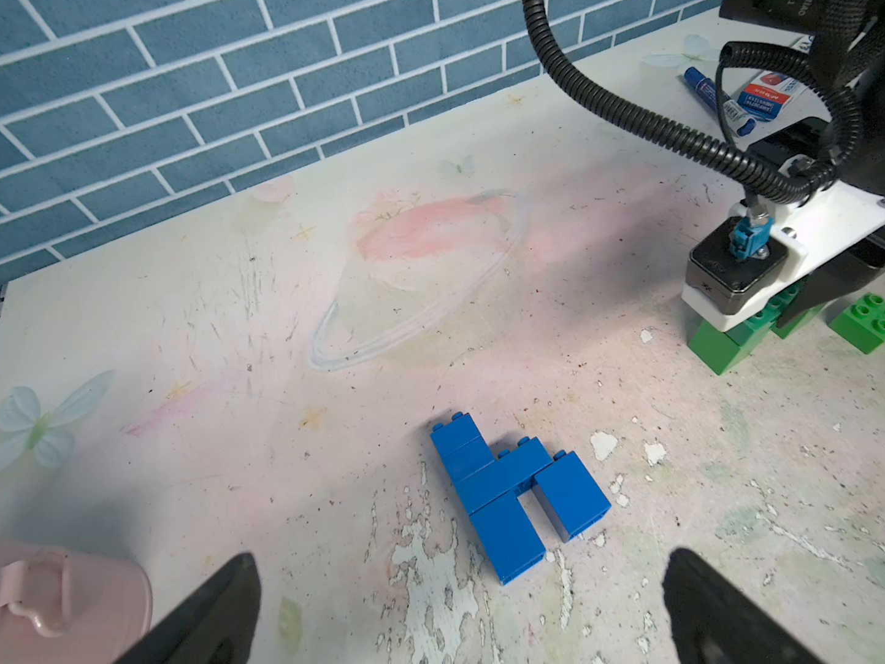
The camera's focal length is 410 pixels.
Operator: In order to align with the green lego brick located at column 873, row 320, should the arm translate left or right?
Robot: right
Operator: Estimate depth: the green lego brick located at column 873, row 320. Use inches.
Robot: around 12.2 inches
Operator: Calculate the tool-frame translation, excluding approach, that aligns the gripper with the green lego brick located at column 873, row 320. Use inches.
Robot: right 12.1 inches, down 2.0 inches
